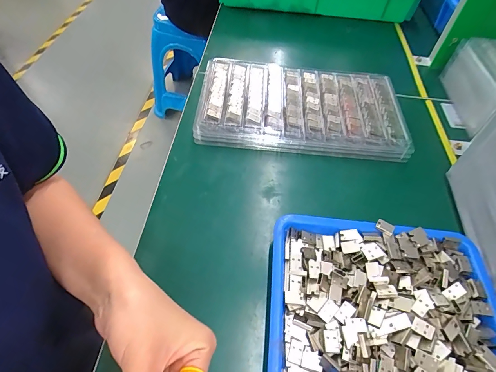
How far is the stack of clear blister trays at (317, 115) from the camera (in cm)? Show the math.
Edges: (194, 118), (412, 141)
Actual size ≈ 33.1 cm
Size in pixels = √((412 - 194)² + (141 - 118)²) = 219 px
Focal length ≈ 310 px
Distance = focal length · actual size / size in pixels = 310 · 33.1 / 219 = 46.9 cm
